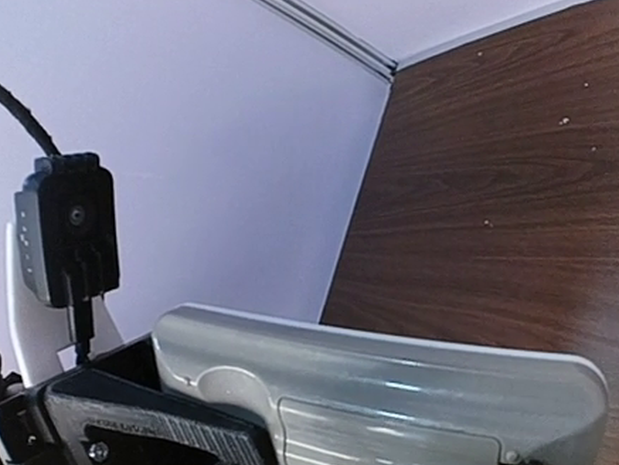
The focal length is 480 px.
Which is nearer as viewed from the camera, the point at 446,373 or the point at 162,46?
the point at 446,373

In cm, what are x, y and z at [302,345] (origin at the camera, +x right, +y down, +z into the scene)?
(-0.2, 2.8, 11.6)

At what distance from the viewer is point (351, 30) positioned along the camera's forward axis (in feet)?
2.573

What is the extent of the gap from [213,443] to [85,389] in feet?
0.166

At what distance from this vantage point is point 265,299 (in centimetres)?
73.8

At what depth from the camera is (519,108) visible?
20.30 inches

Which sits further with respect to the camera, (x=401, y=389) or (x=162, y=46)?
(x=162, y=46)

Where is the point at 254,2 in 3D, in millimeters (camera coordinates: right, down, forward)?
(-100, -381, 737)

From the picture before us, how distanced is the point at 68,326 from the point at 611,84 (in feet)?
1.660

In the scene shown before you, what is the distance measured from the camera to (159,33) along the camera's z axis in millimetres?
662

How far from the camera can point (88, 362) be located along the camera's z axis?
16.5 centimetres

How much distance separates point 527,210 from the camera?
0.459 metres

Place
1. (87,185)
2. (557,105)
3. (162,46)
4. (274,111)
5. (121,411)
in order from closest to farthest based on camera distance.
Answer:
1. (121,411)
2. (87,185)
3. (557,105)
4. (162,46)
5. (274,111)

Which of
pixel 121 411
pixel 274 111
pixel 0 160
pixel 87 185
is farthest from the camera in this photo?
pixel 274 111

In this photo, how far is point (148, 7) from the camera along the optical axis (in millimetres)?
652

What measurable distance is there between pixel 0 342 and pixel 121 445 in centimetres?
54.4

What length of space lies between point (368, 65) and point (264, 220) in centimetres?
34.2

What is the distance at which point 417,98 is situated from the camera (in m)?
0.712

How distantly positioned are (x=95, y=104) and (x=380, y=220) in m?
0.441

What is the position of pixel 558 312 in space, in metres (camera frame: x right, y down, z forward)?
(0.222, 0.073, 0.386)

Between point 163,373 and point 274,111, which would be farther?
point 274,111

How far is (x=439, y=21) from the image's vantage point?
0.675 meters

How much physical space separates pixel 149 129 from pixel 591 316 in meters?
0.601
